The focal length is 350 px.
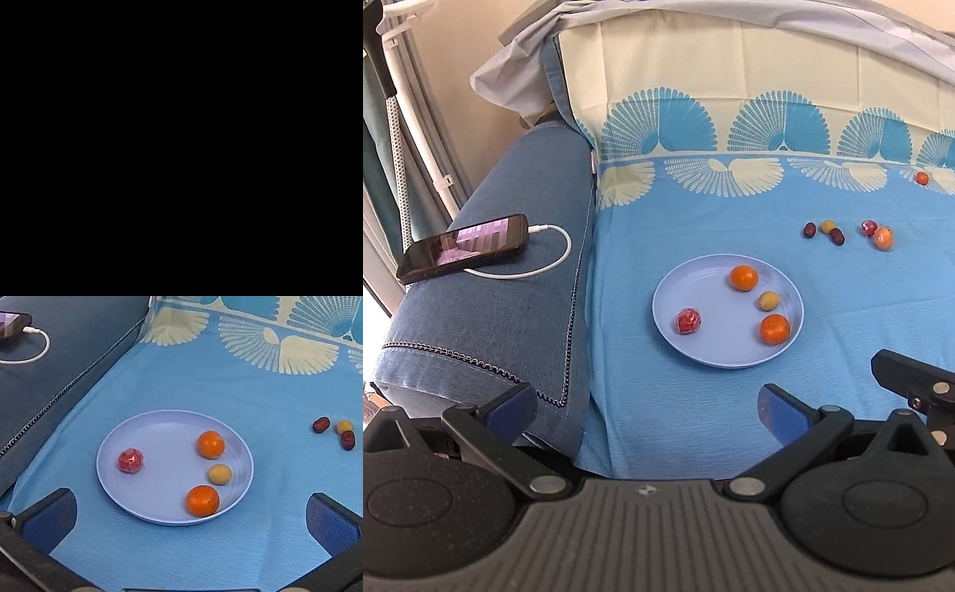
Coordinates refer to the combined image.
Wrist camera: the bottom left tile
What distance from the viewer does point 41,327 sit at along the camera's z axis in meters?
0.470

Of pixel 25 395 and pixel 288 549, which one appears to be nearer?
pixel 288 549

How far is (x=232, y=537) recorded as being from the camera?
1.290 ft

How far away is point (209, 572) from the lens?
36.1 centimetres

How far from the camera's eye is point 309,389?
2.046 ft

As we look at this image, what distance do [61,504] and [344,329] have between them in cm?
76.4

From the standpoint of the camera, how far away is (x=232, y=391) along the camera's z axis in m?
0.615

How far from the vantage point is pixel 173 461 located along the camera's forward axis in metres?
0.475

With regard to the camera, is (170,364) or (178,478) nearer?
(178,478)

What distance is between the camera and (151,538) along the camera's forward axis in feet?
1.279

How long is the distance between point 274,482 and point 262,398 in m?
0.192

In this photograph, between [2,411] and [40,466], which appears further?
[40,466]

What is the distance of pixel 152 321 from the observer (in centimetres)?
77.2

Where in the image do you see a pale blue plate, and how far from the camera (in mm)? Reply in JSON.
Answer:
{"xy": [157, 510], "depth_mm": 415}

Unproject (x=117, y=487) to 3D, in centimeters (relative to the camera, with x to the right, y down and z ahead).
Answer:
(-7.9, 5.5, 43.7)

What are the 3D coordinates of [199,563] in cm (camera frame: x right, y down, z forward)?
(1.9, 12.9, 36.9)

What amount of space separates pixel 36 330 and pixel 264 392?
392mm

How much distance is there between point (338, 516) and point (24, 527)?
0.096 metres
